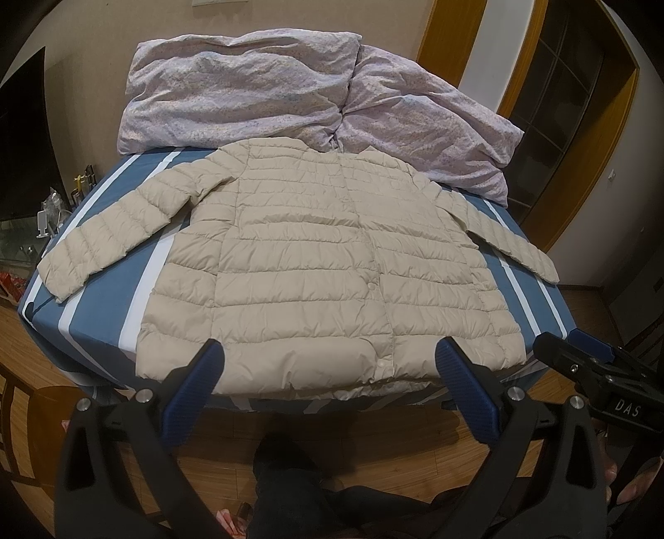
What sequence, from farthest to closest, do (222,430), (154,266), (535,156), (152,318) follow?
(535,156) → (222,430) → (154,266) → (152,318)

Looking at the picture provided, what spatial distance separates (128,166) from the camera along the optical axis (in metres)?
0.45

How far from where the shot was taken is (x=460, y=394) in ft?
0.29

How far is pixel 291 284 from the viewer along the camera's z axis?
0.30 meters

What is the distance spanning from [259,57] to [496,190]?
0.77 metres

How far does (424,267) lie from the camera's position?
35.8 cm

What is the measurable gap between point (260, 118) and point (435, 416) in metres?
1.22

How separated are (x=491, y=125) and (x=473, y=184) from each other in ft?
0.66

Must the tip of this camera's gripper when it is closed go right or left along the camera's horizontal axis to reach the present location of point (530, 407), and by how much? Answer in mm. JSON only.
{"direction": "right", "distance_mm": 67}

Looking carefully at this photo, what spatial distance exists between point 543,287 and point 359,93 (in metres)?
0.64

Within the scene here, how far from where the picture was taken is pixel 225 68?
0.42m

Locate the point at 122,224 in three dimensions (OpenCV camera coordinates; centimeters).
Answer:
(-32.9, -7.7, 30.9)

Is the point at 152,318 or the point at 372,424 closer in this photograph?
the point at 152,318

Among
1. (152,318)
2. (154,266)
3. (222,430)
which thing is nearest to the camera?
(152,318)

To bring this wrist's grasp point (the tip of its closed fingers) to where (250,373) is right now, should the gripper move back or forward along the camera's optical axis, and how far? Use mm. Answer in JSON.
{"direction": "forward", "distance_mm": 91}

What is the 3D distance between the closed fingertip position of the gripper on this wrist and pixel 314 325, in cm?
13.7

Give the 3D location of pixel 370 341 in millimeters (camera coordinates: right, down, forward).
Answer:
(45, 72, 262)

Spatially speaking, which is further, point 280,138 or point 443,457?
point 443,457

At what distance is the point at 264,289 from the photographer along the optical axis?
286mm

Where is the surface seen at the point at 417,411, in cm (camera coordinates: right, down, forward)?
(36.8, 57.2, 91.2)

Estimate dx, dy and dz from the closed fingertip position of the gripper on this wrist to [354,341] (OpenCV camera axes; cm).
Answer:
(2.7, 3.6, 12.7)

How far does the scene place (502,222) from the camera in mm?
592

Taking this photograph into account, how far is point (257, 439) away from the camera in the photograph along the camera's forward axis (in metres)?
0.74

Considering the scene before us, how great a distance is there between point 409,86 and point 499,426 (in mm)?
695

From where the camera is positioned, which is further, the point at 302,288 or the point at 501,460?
the point at 302,288

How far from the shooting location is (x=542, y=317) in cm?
36.9

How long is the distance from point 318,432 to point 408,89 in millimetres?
1105
